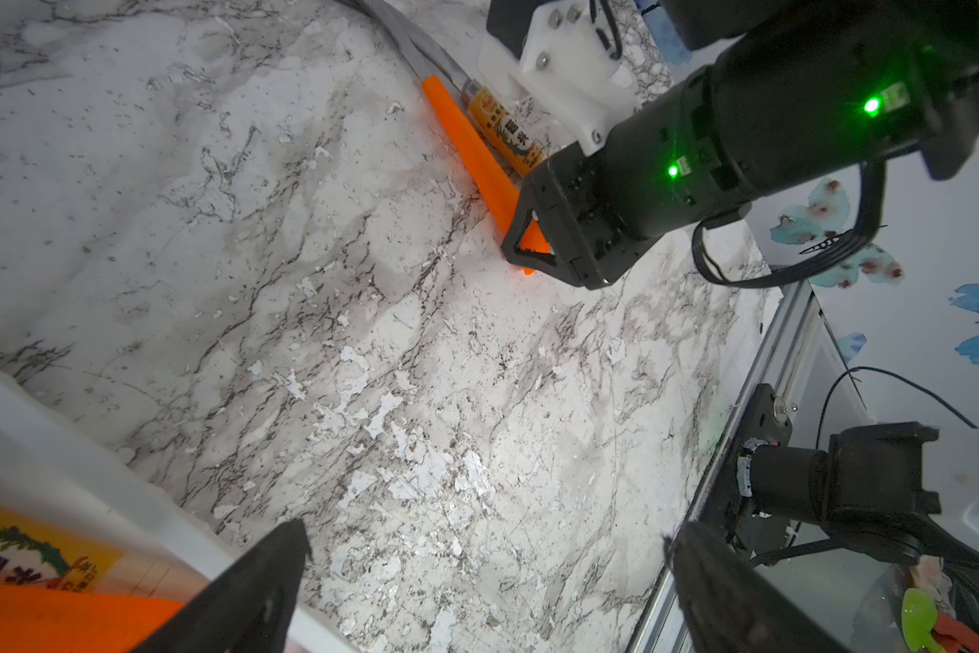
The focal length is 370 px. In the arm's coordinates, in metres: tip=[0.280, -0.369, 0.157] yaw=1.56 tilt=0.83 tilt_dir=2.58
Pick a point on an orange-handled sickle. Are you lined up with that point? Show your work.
Orange-handled sickle: pixel (498, 191)
Going straight down, the gripper lands at: (361, 467)
Gap right in the picture ≈ 0.078 m
Gap up in the picture ≈ 0.173 m
Picture right, in the arm's axes = (cos(yaw), sin(yaw)) = (cos(1.56), sin(1.56)) = (0.011, 1.000)
Picture up, in the arm's axes = (-sin(yaw), cos(yaw)) = (-1.000, 0.011)
Move = gap right * picture right + gap up * picture up = 0.078 * (0.011, 1.000) + 0.173 * (-1.000, 0.011) = (-0.172, 0.080) m
Target = tip + move = (0.280, -0.369) + (-0.172, 0.080) = (0.108, -0.289) m
Distance to move = sqrt((-0.172)^2 + 0.080^2) = 0.190 m
Lined up (within 0.02 m)? 0.190 >= 0.02, so no
